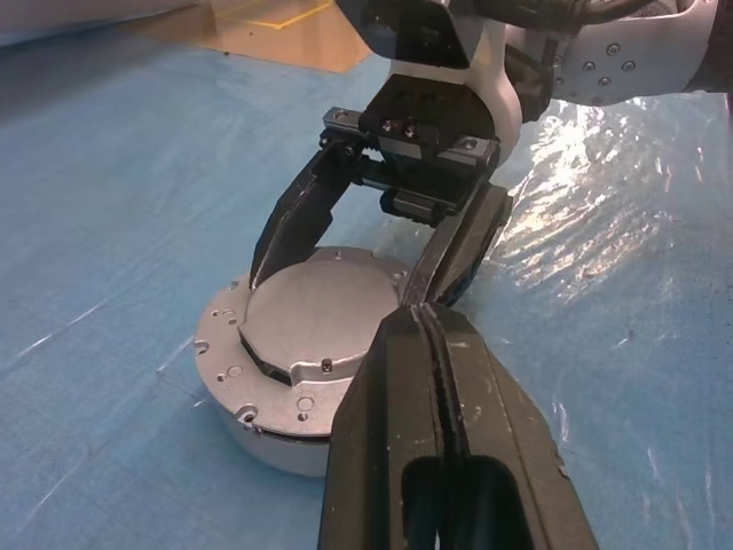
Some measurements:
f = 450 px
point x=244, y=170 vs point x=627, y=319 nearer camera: point x=627, y=319
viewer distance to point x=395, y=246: 263 millimetres
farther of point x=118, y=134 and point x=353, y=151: point x=118, y=134
